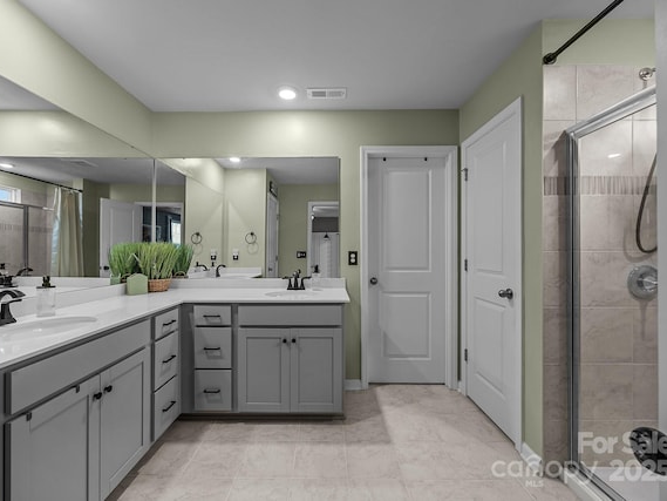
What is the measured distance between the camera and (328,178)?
10.8ft

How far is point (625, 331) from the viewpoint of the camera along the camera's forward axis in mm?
1926

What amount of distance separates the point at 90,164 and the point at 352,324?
7.44 ft

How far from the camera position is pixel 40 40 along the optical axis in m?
1.99

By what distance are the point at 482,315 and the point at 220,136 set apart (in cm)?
260

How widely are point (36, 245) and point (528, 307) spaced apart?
108 inches

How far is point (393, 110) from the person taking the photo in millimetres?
3273

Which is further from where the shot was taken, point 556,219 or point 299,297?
point 299,297

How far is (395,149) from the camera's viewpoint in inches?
128

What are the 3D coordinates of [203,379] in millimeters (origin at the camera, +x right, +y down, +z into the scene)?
(-905, 893, 2580)

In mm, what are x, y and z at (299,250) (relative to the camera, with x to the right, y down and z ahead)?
(-303, -1, 3290)

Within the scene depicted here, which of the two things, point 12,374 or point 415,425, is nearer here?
point 12,374

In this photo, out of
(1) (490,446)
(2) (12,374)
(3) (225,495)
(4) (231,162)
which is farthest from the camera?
(4) (231,162)

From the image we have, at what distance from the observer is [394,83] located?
278cm

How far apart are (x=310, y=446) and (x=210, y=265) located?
1730 millimetres

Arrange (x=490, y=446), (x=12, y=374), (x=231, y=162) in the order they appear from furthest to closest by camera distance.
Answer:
1. (x=231, y=162)
2. (x=490, y=446)
3. (x=12, y=374)

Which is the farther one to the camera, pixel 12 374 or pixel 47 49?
pixel 47 49

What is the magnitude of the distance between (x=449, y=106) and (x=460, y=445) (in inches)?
102

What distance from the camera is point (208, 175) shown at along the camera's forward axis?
10.7 feet

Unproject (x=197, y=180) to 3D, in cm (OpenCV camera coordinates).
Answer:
(-119, -61, 324)

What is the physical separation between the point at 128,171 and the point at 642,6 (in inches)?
129

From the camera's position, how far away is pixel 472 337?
301 cm

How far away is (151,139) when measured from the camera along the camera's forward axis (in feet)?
10.6
